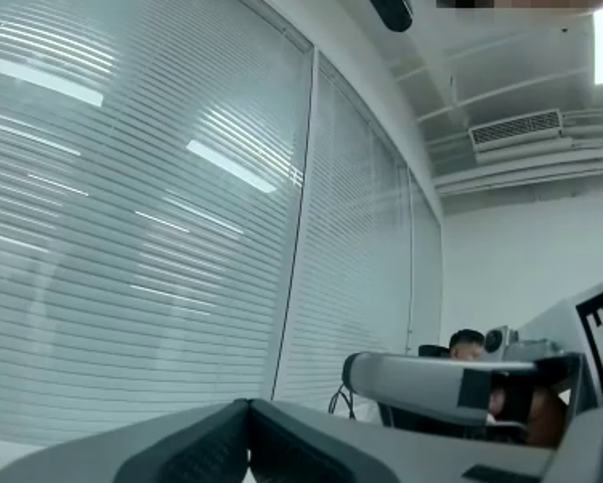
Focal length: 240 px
Prompt: depth from camera for the surface at (214, 397)
(a) 75.5 cm
(b) 44.9 cm
(c) 126.8 cm
Response: b

Prompt: depth from camera for the surface at (337, 345)
(a) 178.0 cm
(b) 82.0 cm
Response: b

Prompt: depth from camera for the surface at (247, 204)
(a) 37.6 cm
(b) 61.0 cm
Response: b

Prompt: depth from camera for the surface at (263, 291)
(a) 25.3 cm
(b) 16.3 cm
(c) 39.2 cm
(d) 60.8 cm
Response: d

Prompt: depth from camera for the surface at (140, 284)
(a) 111.5 cm
(b) 37.5 cm
(c) 77.6 cm
(d) 54.0 cm
Response: b

Prompt: depth from camera for the surface at (167, 129)
(a) 97.0 cm
(b) 22.4 cm
(c) 46.6 cm
Response: c

Prompt: What distance is the surface at (140, 76) from the camera at?
(a) 10.2 cm
(b) 26.5 cm
(c) 16.4 cm
(d) 42.8 cm
Response: d

